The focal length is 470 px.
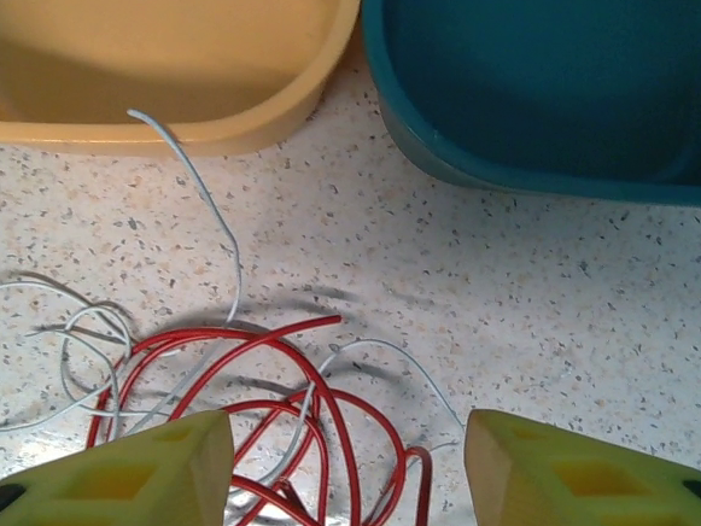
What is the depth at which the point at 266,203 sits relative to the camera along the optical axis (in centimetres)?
19.5

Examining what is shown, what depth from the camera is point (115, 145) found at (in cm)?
13.2

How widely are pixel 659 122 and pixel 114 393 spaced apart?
25.2cm

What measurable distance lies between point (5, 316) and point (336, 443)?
0.477 ft

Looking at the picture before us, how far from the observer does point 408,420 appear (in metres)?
0.20

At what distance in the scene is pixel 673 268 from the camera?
202 millimetres

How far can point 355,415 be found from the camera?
19.5cm

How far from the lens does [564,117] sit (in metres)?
0.20

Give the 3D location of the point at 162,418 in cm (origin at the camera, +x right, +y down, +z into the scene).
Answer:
(-7.7, 6.3, 19.1)

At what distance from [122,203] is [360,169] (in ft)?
0.33

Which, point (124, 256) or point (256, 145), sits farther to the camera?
point (124, 256)

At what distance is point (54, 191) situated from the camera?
192 millimetres

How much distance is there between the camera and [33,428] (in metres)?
0.19

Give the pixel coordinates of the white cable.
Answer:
(202, 187)

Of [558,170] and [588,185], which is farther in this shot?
[558,170]

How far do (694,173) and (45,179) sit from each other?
26.4cm

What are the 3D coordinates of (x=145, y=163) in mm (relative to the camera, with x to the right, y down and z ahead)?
(-85, -41, 194)

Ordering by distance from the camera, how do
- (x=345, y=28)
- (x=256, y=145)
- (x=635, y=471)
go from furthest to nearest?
(x=256, y=145), (x=345, y=28), (x=635, y=471)

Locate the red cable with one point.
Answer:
(275, 405)
